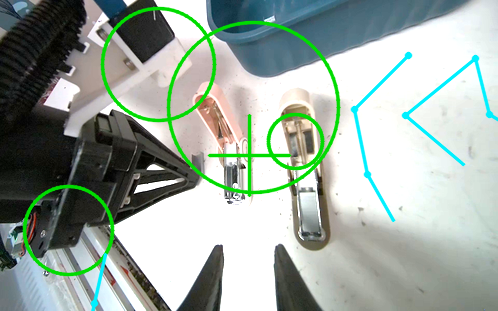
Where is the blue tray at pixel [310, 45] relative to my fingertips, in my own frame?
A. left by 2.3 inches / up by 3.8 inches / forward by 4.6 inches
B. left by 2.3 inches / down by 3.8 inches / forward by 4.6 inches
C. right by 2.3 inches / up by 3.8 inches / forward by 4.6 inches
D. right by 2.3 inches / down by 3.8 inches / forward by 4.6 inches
C
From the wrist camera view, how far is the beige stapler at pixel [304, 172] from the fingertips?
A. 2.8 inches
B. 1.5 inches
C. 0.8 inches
A
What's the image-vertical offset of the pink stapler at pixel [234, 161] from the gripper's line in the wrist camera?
up by 0.3 inches
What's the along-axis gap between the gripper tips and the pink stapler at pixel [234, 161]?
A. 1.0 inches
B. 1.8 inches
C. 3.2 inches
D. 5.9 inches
C
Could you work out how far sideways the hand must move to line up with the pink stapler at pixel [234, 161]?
left by 0.4 inches
